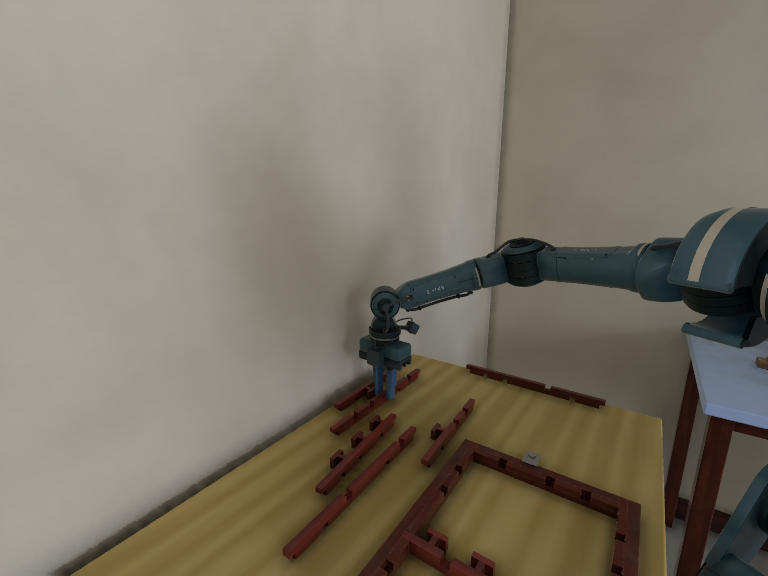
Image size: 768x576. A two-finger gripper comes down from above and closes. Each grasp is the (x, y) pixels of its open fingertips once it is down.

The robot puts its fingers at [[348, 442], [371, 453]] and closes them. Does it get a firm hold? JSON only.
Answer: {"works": true}

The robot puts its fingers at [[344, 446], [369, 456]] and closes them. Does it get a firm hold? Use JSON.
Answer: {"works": true}

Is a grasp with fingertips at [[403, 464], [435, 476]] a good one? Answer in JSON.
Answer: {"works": false, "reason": "slips"}

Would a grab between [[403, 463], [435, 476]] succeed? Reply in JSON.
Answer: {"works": false, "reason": "slips"}

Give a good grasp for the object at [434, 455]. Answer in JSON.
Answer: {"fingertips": [[426, 438], [465, 430]]}

